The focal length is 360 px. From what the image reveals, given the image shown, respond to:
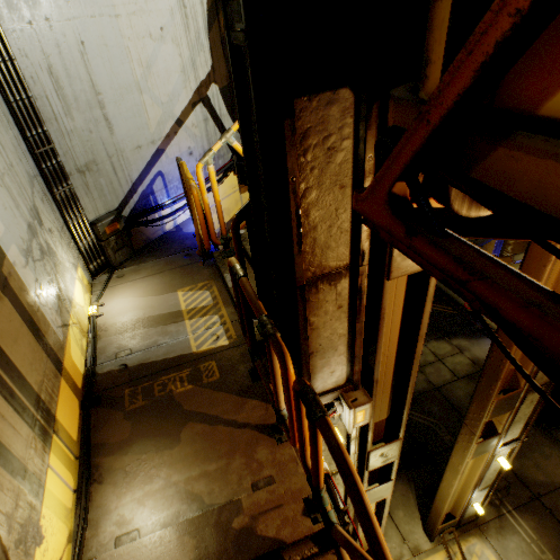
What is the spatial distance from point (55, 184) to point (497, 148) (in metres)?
5.14

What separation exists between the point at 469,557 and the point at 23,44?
11.1 meters

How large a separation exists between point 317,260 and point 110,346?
3.08 meters

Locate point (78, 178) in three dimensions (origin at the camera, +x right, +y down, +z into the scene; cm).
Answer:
(-292, -146, 493)

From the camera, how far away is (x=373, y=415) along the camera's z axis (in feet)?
12.7

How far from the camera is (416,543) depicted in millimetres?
7644

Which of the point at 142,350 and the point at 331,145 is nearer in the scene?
the point at 331,145

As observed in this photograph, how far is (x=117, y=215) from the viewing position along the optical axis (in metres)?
5.44

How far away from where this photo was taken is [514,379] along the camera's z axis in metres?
4.89

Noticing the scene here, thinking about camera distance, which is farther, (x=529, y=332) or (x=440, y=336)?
(x=440, y=336)

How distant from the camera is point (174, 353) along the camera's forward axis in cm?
413

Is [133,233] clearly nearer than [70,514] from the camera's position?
No

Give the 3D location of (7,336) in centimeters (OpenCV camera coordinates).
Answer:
(-210, 43, 260)

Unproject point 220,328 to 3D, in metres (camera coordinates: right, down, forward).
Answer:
(-0.76, 0.59, 4.40)

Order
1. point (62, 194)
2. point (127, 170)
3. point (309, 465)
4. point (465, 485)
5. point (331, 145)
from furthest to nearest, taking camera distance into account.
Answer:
point (465, 485), point (127, 170), point (62, 194), point (309, 465), point (331, 145)

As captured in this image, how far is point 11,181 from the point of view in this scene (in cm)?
350

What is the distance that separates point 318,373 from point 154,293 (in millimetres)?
2882

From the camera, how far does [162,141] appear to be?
5.97m

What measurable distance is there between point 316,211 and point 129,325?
10.9 ft

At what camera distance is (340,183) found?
7.43 ft

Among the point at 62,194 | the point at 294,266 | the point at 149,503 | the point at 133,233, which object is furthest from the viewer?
the point at 133,233

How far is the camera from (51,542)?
95.2 inches

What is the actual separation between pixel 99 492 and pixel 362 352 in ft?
8.32
